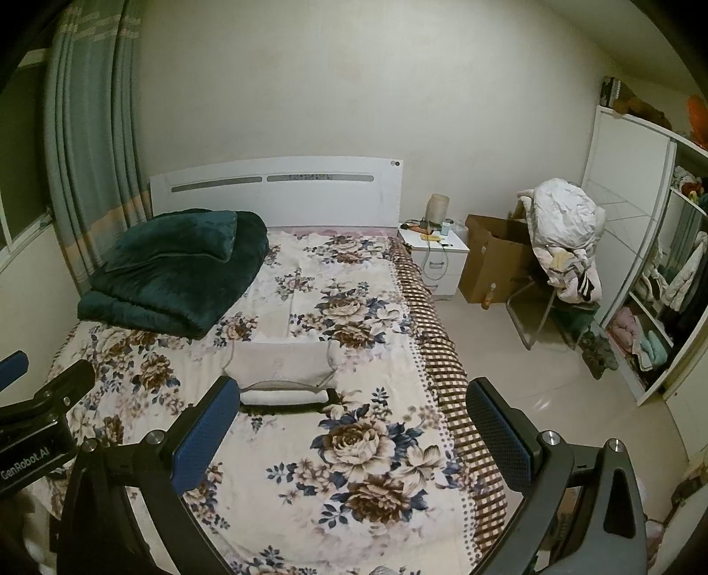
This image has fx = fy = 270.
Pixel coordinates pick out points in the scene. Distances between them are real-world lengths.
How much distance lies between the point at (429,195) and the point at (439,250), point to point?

0.419m or so.

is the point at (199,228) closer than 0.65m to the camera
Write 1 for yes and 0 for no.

0

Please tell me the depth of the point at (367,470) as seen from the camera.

That's 0.572m.

